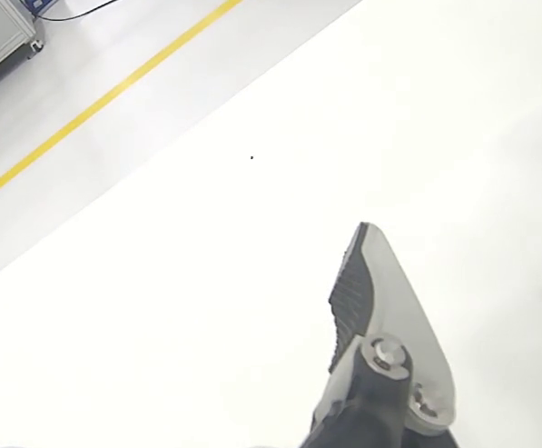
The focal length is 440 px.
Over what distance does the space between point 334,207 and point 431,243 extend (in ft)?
0.25

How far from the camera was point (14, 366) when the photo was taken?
1.290 ft

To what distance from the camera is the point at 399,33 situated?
47.2 cm

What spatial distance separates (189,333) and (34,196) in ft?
5.51

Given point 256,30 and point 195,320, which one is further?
point 256,30

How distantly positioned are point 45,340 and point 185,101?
4.763ft

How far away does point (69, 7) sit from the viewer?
2.86m

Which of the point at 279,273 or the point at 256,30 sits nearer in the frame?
the point at 279,273

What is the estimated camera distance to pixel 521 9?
438 millimetres

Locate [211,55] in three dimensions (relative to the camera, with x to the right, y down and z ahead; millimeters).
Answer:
(-237, -710, 1818)

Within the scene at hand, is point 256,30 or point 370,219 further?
point 256,30

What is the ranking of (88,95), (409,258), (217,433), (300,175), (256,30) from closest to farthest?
(217,433) < (409,258) < (300,175) < (256,30) < (88,95)

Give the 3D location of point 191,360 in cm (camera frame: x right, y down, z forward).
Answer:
(-6.2, 11.0, 34.9)

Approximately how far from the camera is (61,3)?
2989 mm

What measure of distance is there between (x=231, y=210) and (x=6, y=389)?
0.934ft

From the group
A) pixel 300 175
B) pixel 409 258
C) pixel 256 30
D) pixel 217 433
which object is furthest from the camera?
pixel 256 30

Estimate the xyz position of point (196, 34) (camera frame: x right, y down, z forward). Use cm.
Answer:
(-32.3, -86.5, 193.5)

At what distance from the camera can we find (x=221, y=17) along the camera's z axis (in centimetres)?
193.2

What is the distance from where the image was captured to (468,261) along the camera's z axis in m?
0.33

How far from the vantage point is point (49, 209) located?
1.65 meters

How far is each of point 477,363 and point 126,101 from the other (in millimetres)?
1839

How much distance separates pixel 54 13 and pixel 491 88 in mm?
3404

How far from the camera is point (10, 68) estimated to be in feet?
8.64
